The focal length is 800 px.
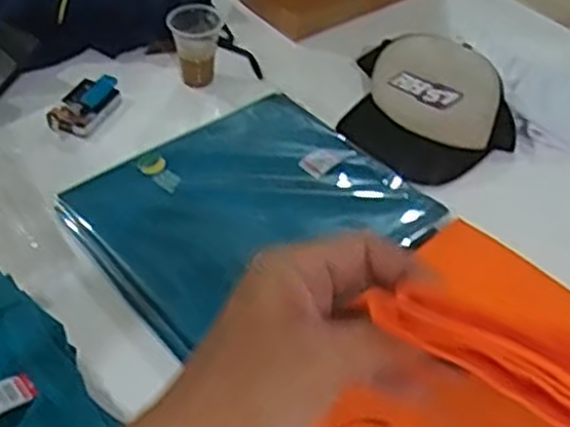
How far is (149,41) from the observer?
1.085 m

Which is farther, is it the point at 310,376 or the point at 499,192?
the point at 499,192

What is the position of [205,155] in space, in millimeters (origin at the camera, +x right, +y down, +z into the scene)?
(-91, -67, 918)

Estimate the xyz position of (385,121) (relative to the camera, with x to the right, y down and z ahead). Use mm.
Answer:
(123, -113, 984)

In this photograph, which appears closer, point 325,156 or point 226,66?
point 325,156

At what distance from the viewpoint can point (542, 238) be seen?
2.947 ft

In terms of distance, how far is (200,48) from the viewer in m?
0.999

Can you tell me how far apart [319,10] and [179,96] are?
25.3cm

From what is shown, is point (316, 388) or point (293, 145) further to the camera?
point (293, 145)

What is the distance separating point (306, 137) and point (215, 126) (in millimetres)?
111

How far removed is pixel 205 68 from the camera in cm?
102.3

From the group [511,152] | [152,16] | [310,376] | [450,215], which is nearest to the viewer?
[310,376]

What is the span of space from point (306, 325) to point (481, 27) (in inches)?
33.91

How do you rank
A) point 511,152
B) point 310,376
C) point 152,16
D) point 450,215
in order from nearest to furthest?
point 310,376, point 450,215, point 511,152, point 152,16

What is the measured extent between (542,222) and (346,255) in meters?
0.625

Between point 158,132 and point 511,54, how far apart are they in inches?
18.98

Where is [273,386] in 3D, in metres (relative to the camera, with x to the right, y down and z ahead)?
(-0.005, 0.070, 0.322)

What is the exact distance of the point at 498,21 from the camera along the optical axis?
3.575 ft

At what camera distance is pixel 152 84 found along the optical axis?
3.395 ft

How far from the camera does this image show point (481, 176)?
0.952 meters

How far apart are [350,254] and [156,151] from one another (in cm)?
61.0

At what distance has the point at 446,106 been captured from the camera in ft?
3.125

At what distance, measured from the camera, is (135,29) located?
1079 millimetres
